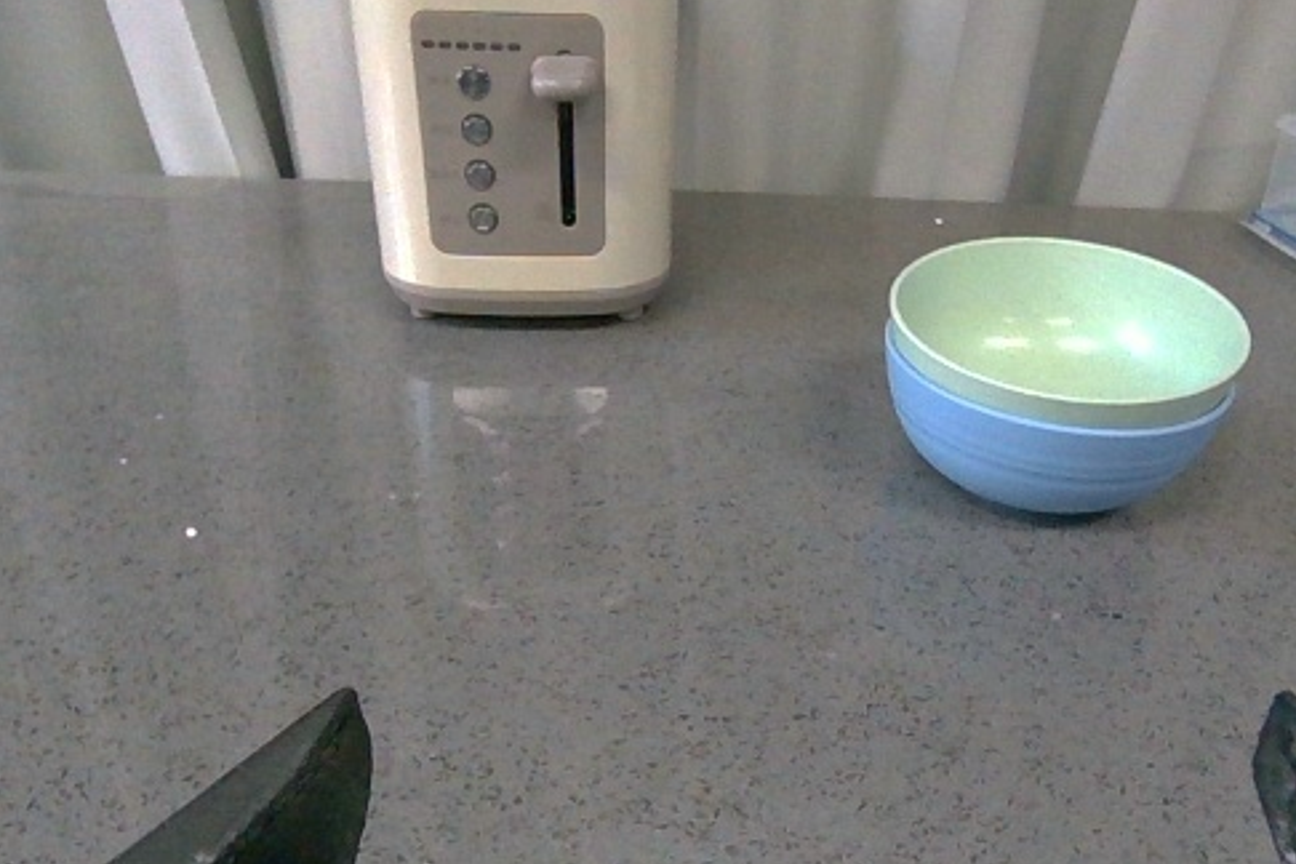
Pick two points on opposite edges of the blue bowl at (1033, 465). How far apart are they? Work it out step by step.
Real size ≈ 11.0 cm
Opposite edges: (897, 409), (1191, 461)
Apparent size = √((1191 - 897)² + (461 - 409)²) = 299 px
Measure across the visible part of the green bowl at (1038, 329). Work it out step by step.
Real size ≈ 13.5 cm
Opposite edges: (892, 310), (1246, 354)
Apparent size = √((1246 - 892)² + (354 - 310)²) = 357 px
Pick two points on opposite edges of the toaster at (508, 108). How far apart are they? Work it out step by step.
Real size ≈ 14.4 cm
Opposite edges: (364, 108), (673, 108)
Apparent size = 673 - 364 = 309 px
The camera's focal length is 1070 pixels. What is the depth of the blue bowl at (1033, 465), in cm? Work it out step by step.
Depth = focal length × real size / apparent size = 1070 × 11.0 / 299 = 39.4 cm
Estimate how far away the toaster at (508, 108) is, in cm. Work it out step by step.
Depth = focal length × real size / apparent size = 1070 × 14.4 / 309 = 49.9 cm
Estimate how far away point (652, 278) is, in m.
0.553
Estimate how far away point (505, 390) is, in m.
0.496
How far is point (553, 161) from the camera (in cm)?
49.7
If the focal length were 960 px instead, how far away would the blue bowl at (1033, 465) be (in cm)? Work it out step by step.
Depth = focal length × real size / apparent size = 960 × 11.0 / 299 = 35.3 cm
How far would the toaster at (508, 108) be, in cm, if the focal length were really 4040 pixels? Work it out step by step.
Depth = focal length × real size / apparent size = 4040 × 14.4 / 309 = 188.3 cm
